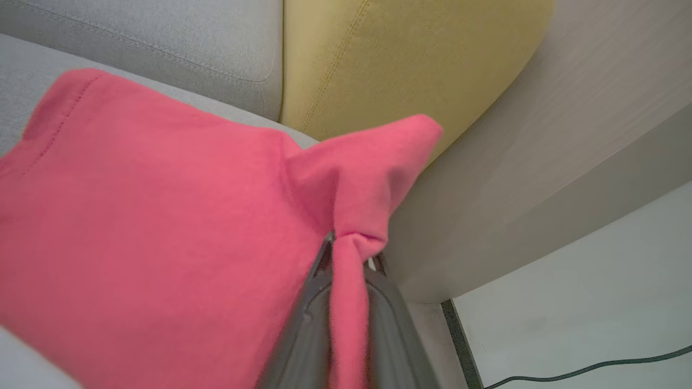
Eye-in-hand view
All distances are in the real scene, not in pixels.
measured distance the point at (470, 243) to the point at (538, 104) ... 0.247 m.
the point at (538, 104) depth from viewpoint ... 0.408 m.
the point at (529, 221) depth estimate ... 0.430 m.
farther from lens, the point at (226, 197) or the point at (478, 230) ... The point at (478, 230).
